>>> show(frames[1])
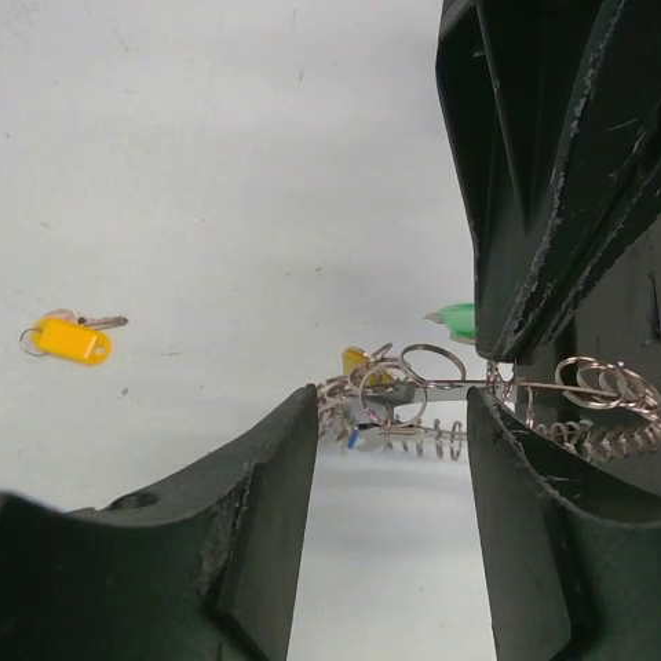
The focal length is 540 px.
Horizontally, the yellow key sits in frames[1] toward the left.
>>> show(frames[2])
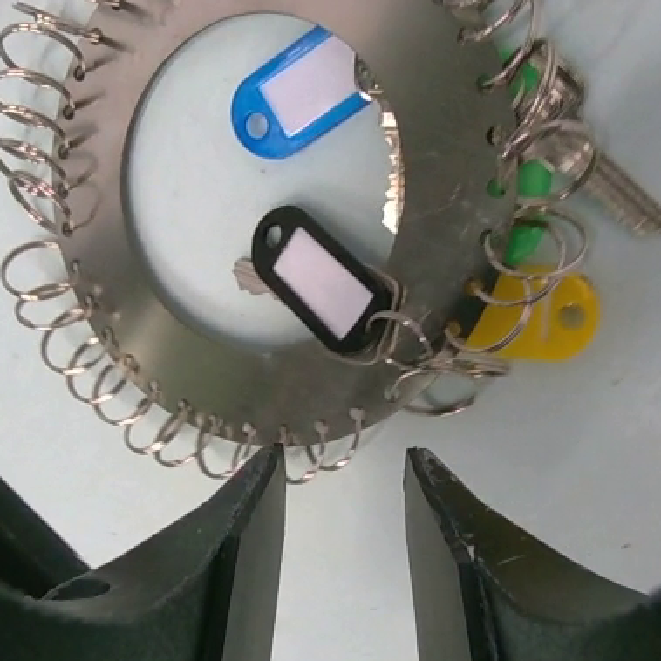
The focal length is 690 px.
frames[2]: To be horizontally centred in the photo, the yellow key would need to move left.
